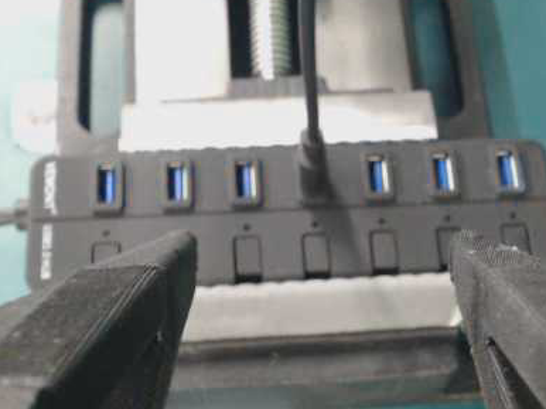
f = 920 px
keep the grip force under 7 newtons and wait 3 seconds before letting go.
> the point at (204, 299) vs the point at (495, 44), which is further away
The point at (495, 44).
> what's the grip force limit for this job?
7 newtons
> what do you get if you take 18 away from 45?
you get 27.
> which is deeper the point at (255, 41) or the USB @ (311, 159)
The point at (255, 41).
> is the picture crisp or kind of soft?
it's kind of soft and a bit blurry.
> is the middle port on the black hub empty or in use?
in use, a cable's plugged in
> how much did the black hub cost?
can't tell from the photo
